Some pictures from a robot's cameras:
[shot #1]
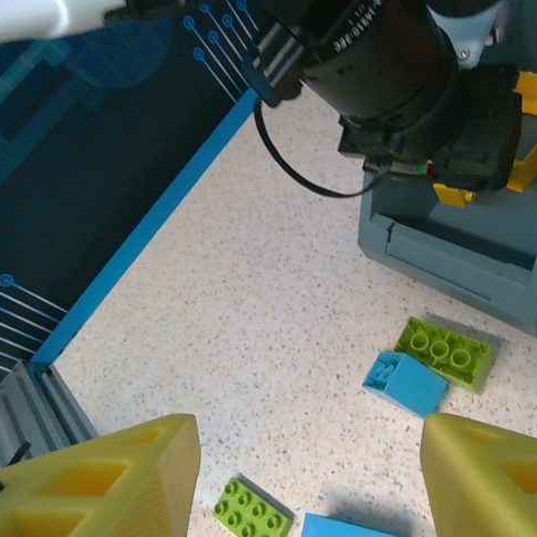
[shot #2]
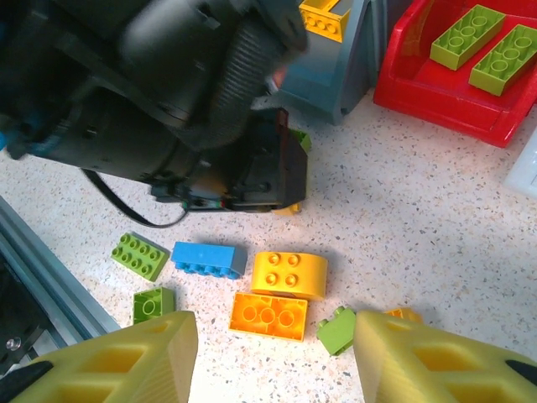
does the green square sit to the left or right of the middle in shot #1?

right

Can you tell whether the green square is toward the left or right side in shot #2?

left

